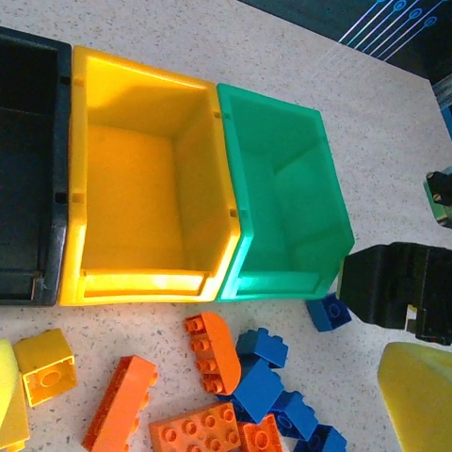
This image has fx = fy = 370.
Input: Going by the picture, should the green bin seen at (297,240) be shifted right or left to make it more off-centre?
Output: Right
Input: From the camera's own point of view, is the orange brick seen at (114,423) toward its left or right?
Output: Left
